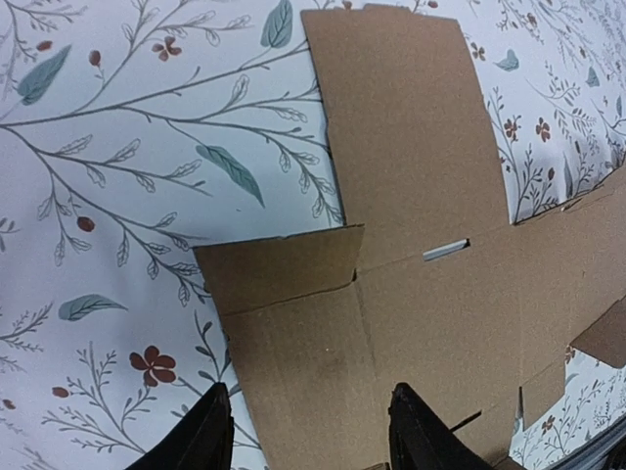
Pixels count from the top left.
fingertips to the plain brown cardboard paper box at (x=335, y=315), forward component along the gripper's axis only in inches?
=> 1.9 inches
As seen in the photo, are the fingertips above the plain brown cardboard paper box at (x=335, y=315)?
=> no
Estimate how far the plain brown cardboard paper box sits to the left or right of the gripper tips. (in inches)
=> right by 0.4 inches
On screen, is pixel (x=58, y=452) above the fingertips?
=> no
